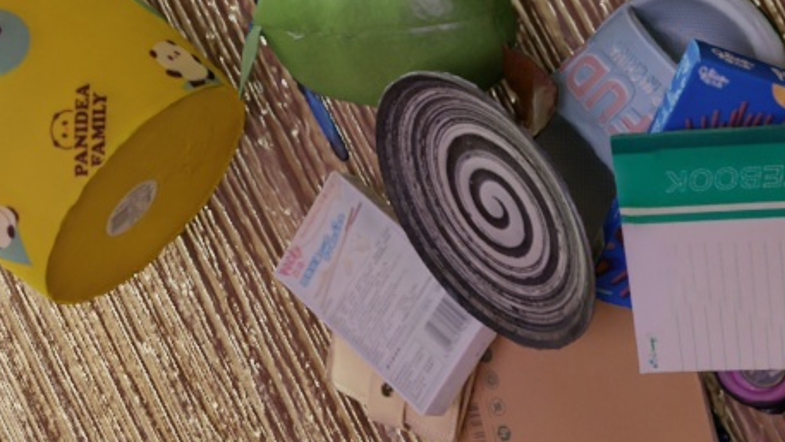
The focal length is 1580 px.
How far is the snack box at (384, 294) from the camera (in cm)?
100.8
